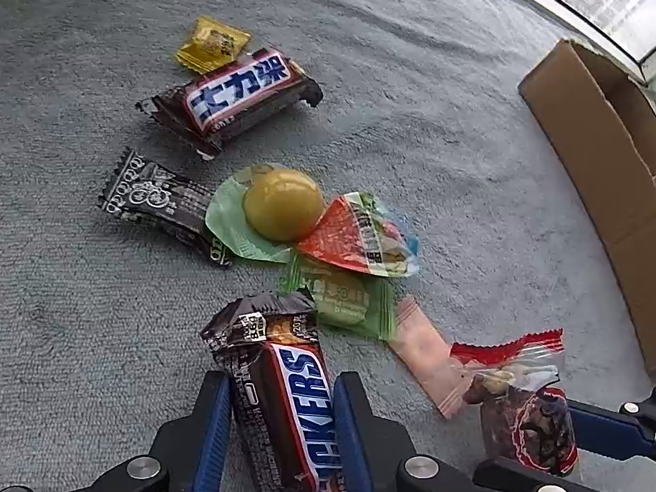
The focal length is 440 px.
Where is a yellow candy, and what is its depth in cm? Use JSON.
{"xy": [284, 203], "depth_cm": 15.7}
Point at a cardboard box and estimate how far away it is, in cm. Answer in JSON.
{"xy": [611, 142], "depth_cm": 23.3}
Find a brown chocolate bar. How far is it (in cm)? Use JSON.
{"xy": [264, 339], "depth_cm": 11.7}
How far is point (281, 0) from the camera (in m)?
0.238
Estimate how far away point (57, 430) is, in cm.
11.4
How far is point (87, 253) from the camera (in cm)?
13.9
